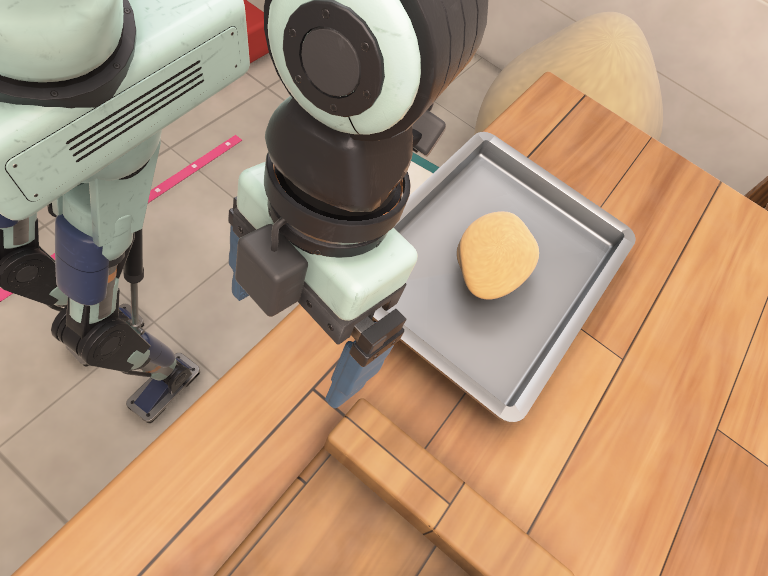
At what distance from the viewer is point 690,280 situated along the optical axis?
688 mm

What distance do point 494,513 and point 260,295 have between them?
298mm

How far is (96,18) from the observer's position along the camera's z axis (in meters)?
0.396

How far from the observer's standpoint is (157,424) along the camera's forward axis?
118.1 cm

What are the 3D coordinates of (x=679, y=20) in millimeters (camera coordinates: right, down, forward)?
(874, -791, 1582)

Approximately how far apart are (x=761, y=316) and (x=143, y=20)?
0.779 m

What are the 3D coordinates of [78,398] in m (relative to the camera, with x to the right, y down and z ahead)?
(-0.672, 0.243, 1.177)

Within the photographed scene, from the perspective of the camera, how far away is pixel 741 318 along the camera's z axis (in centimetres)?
67.3

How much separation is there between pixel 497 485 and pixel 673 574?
0.594 ft

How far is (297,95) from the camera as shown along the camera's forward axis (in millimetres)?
195

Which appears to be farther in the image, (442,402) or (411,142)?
(442,402)

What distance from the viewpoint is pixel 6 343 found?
120.6 centimetres

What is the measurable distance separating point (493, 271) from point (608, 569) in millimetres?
305

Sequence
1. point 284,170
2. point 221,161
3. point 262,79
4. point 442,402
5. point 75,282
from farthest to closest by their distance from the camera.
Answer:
1. point 262,79
2. point 221,161
3. point 75,282
4. point 442,402
5. point 284,170

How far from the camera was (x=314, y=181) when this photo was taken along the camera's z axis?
222mm

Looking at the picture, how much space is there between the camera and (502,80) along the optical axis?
148.7 centimetres

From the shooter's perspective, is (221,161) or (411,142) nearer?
(411,142)

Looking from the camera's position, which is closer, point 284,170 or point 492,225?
point 284,170

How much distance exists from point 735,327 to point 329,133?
25.80 inches

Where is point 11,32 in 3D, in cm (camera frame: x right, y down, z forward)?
(-26.0, -17.8, 37.3)

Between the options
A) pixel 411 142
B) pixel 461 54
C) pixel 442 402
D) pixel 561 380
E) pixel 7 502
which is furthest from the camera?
pixel 7 502

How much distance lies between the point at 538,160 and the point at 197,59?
18.05 inches

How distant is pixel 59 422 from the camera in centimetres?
114.6
